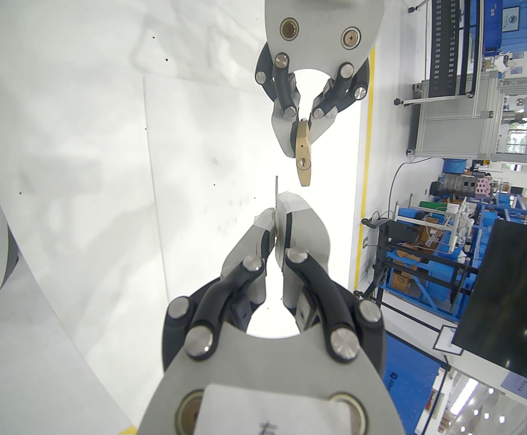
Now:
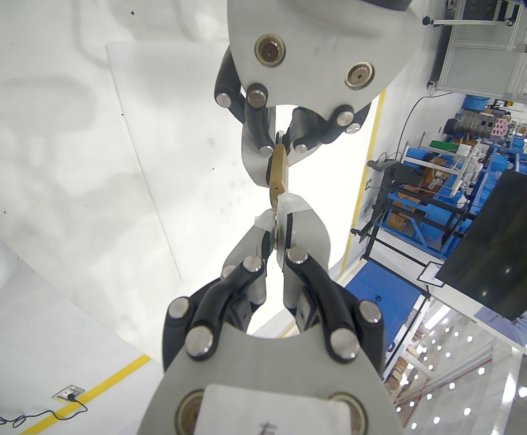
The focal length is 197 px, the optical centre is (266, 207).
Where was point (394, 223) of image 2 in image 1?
[398, 284]
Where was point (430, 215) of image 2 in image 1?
[433, 272]
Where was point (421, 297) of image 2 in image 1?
[441, 371]
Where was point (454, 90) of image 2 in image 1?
[432, 155]
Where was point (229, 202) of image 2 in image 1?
[227, 221]
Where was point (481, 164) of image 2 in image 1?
[472, 220]
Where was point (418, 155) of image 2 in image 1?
[409, 214]
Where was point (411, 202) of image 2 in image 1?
[411, 260]
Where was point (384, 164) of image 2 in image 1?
[378, 222]
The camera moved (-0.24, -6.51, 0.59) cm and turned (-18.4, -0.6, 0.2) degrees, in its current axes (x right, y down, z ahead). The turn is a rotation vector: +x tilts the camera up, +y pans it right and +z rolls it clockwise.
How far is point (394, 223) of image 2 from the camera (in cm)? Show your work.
Same point in image 1: (398, 284)
Lens distortion: small
Without the rotation = (398, 284) rotated by (18.4, 0.6, -0.2) degrees = (392, 217)
Parallax in y = 217 − 223 = -6 px, too small to triangulate
Estimated depth ≈ 292.4 cm
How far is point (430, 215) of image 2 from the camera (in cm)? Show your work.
Same point in image 1: (433, 272)
Lens distortion: too large to triangulate
Estimated depth ≈ 240.3 cm
